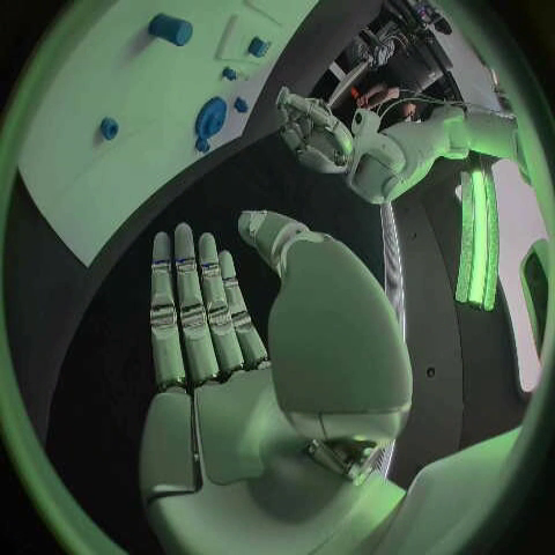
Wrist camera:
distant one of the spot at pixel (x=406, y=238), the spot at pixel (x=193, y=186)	spot at pixel (x=406, y=238)
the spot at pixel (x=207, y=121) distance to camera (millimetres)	179
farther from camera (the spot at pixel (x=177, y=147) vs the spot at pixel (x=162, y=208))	spot at pixel (x=162, y=208)
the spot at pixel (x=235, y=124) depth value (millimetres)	272
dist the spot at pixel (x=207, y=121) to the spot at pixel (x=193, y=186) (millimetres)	167
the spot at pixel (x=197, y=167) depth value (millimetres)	288
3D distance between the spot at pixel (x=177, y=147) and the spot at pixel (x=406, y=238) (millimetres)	2163
